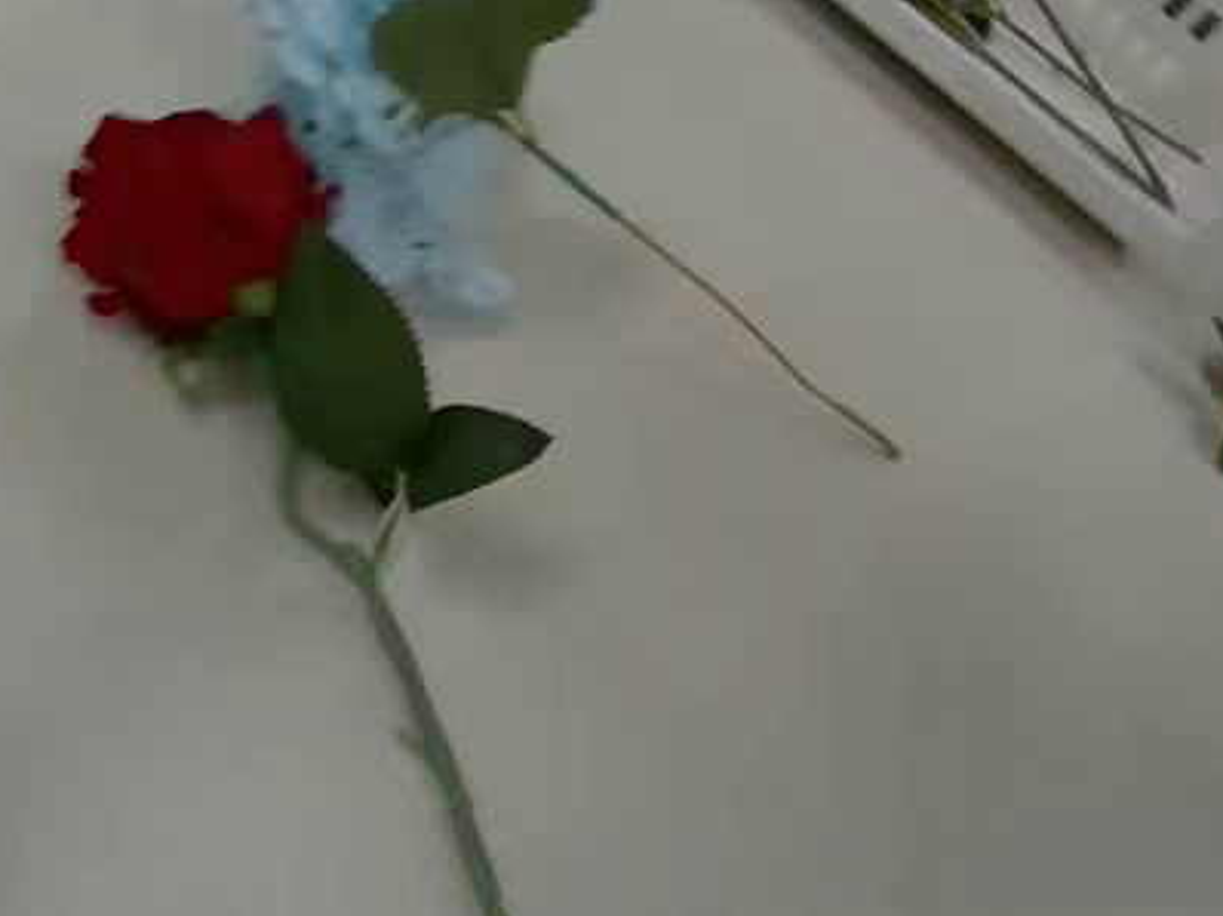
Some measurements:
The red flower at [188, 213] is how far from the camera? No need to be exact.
~33 centimetres
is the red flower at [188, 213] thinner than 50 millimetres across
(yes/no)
No
